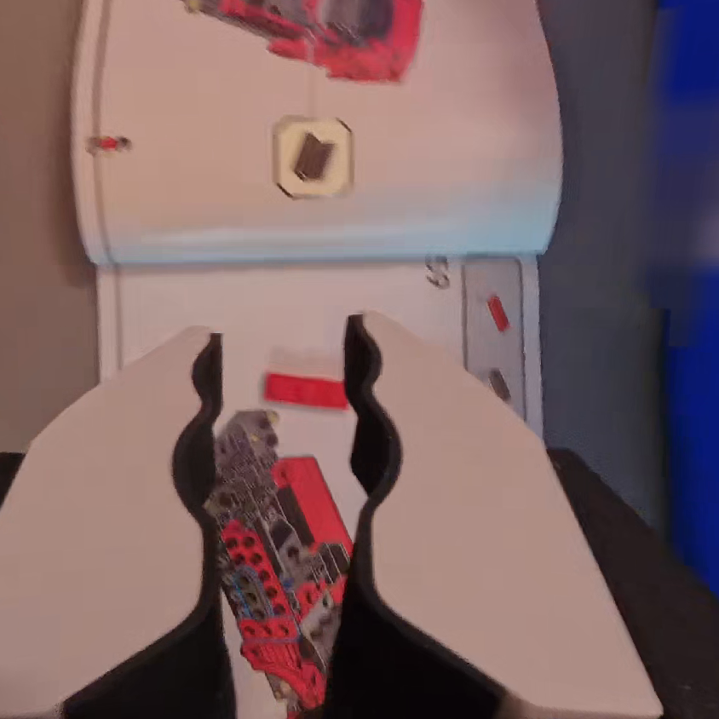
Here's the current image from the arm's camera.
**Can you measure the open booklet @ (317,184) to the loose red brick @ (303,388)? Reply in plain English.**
I get 56 millimetres.

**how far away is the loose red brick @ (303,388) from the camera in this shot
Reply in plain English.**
Looks like 194 millimetres.

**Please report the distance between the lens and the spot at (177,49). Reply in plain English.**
About 184 millimetres.

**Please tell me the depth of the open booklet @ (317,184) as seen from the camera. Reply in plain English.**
Estimated at 180 millimetres.

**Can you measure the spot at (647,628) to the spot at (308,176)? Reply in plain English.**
approx 137 millimetres

